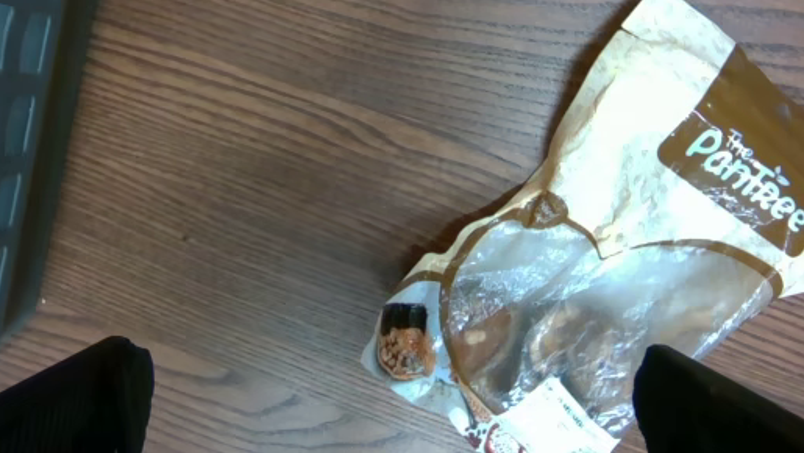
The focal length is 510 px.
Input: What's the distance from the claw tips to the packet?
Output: 17.6 centimetres
